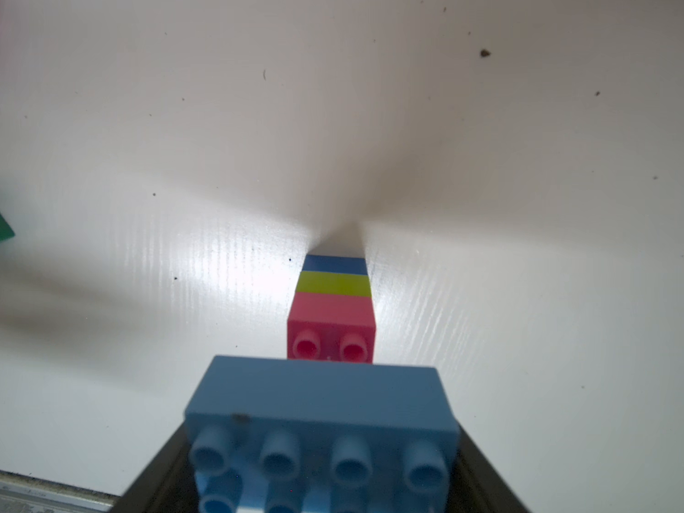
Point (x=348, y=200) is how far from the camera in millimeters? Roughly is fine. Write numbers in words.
One hundred fifty-two millimetres

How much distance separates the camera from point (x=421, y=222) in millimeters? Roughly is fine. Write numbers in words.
One hundred fifty-eight millimetres

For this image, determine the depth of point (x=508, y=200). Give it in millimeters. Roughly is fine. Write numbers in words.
One hundred fifty-six millimetres

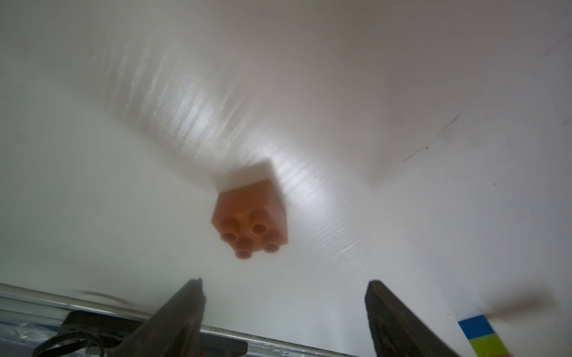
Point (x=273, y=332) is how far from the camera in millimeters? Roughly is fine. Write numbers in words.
Two hundred fifty-eight millimetres

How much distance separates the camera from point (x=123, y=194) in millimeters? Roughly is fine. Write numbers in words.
One hundred nine millimetres

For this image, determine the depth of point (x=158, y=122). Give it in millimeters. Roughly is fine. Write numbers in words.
Eighty-six millimetres

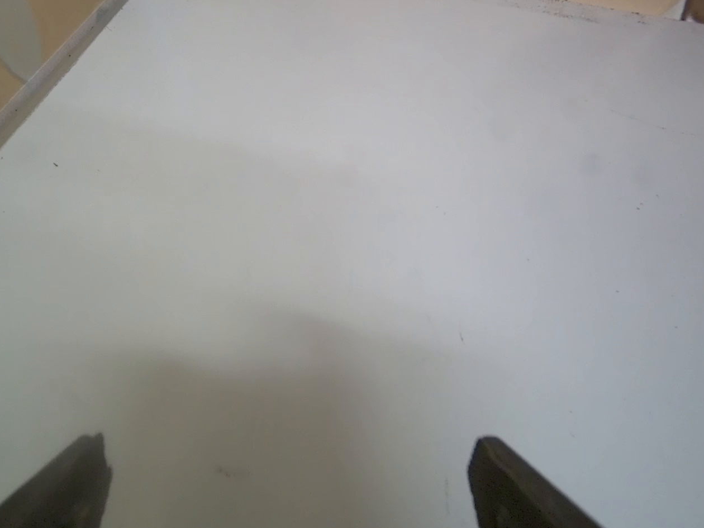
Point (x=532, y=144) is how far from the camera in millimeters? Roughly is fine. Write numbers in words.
Two hundred forty-seven millimetres

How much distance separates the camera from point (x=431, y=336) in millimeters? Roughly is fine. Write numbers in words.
One hundred seventy-two millimetres

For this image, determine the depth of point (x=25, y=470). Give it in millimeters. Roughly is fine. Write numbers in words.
One hundred fifteen millimetres

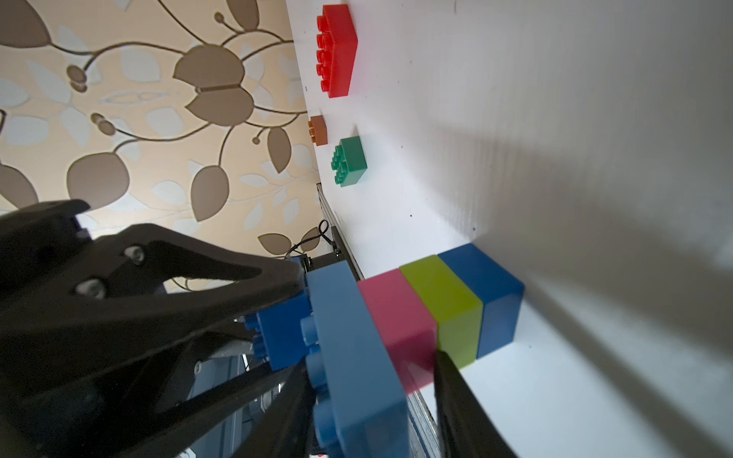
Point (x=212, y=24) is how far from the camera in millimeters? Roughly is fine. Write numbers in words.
Five hundred seventy-five millimetres

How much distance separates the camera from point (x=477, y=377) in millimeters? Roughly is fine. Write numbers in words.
One hundred thirty-nine millimetres

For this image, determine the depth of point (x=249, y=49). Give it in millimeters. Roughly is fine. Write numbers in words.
Six hundred fourteen millimetres

